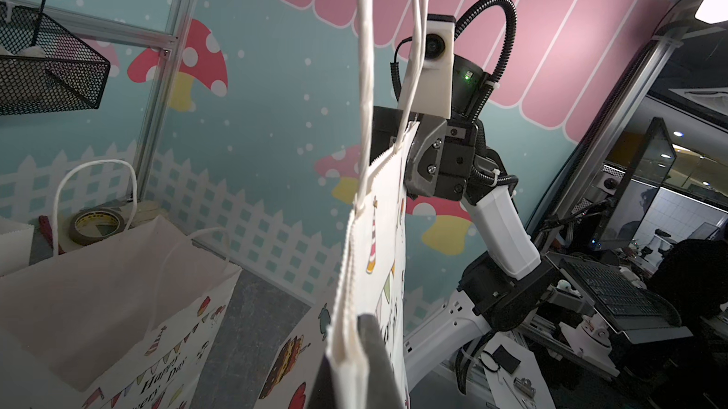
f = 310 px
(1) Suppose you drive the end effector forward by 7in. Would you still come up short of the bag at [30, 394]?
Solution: Nope
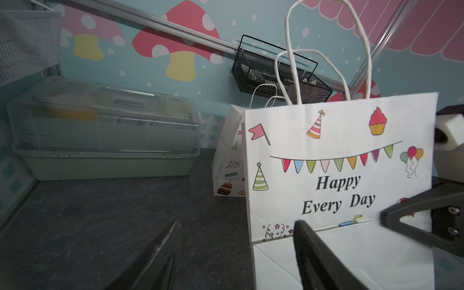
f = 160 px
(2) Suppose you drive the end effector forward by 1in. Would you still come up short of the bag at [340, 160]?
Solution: Yep
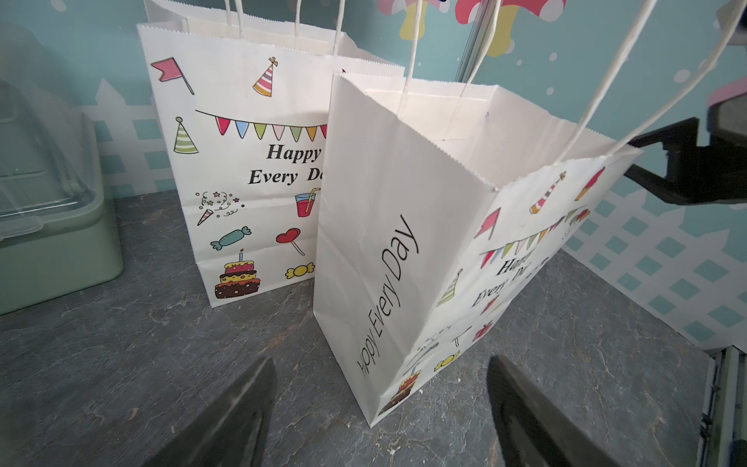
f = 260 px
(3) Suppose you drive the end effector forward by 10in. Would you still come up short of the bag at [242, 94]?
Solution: Nope
